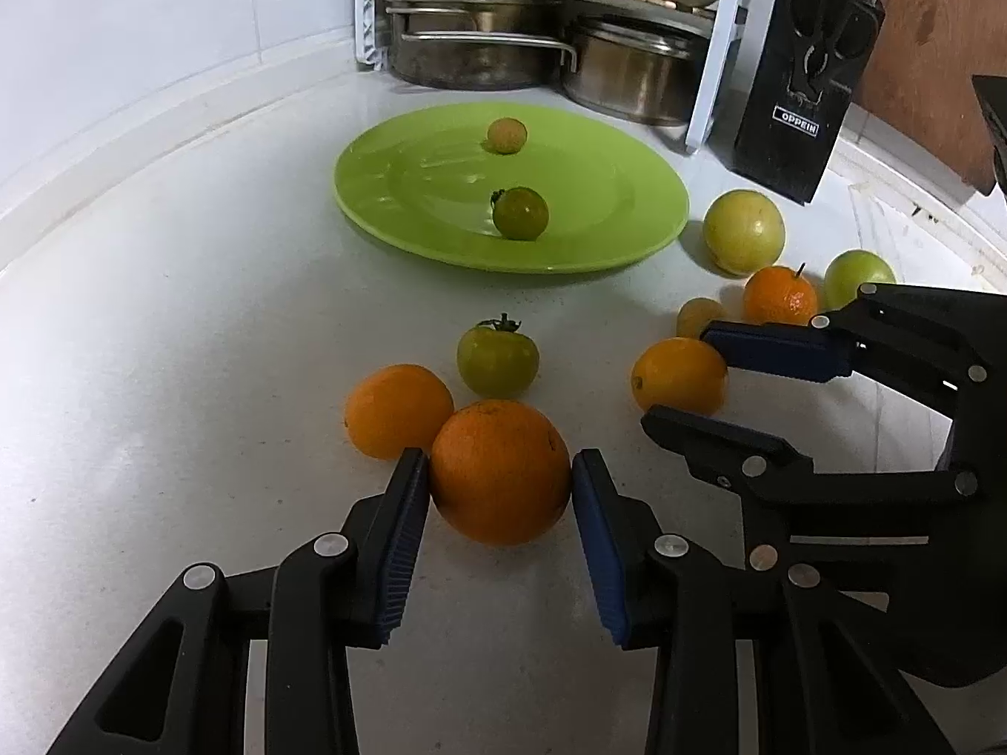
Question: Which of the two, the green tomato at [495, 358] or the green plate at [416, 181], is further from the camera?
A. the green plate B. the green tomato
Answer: A.

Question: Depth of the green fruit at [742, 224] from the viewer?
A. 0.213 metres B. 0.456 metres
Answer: A.

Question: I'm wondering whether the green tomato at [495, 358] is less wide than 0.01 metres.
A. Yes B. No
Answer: B.

